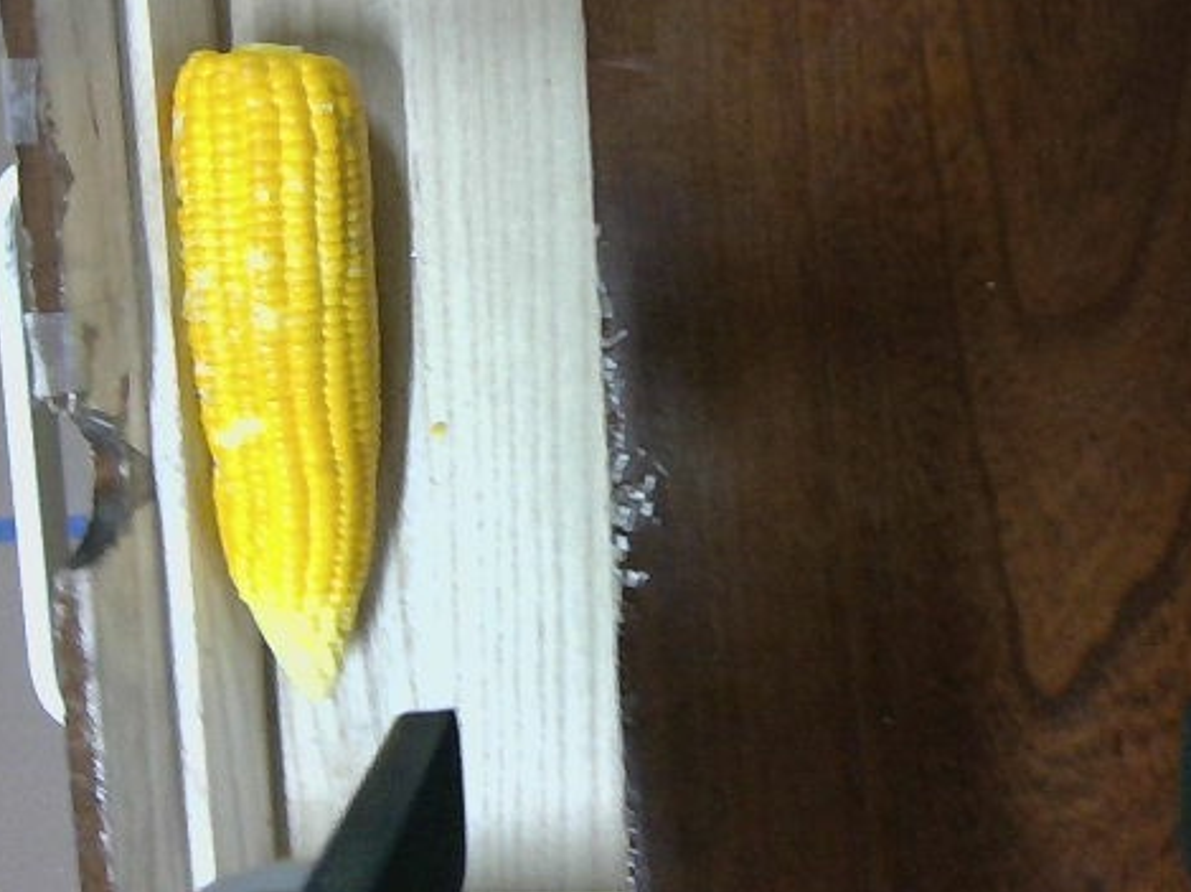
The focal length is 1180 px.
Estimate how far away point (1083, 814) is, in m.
0.27
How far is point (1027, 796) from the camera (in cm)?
27.3
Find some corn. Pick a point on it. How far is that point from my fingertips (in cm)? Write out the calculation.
Where the fingertips would meet: pixel (811, 729), depth ≈ 16.0 cm
Corn: pixel (270, 138), depth ≈ 32.4 cm
Ahead = object depth − fingertip depth = 32.4 − 16.0 = 16.4 cm
Right of the fingertips ≈ -13.6 cm
Down from the fingertips ≈ -10.4 cm
Distance = √(ahead² + right² + down²) = √(16.4² + (-13.6)² + (-10.4)²) = 23.7 cm
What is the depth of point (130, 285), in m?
0.32
